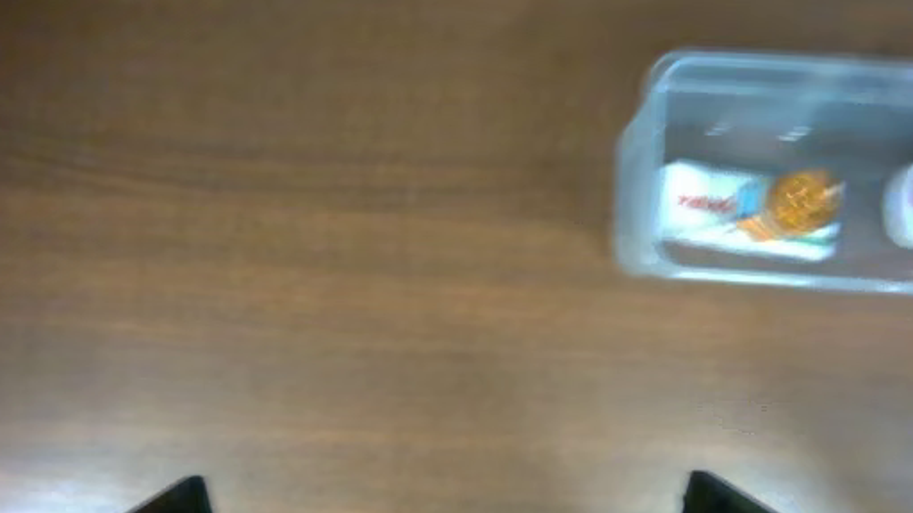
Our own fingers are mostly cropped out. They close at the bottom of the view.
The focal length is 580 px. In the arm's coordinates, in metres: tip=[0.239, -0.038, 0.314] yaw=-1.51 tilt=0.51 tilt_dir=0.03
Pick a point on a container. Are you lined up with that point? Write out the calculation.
Container: pixel (755, 113)
Going straight down, the gripper lands at: (441, 371)
Gap right in the image ≈ 0.211 m
Gap up in the image ≈ 0.180 m
Image right, in the arm's axes = (cos(yaw), sin(yaw)) = (cos(-1.51), sin(-1.51)) = (0.061, -0.998)
Image up, in the arm's axes = (-sin(yaw), cos(yaw)) = (0.998, 0.061)
Move = gap right · image right + gap up · image up = 0.211 · (0.061, -0.998) + 0.180 · (0.998, 0.061) = (0.193, -0.200) m
New position = tip + move = (0.239, -0.038) + (0.193, -0.200) = (0.432, -0.238) m
Distance to move = √(0.193² + (-0.200)²) = 0.278 m
Lined up (within 0.02 m)? 0.278 ≥ 0.02, so no
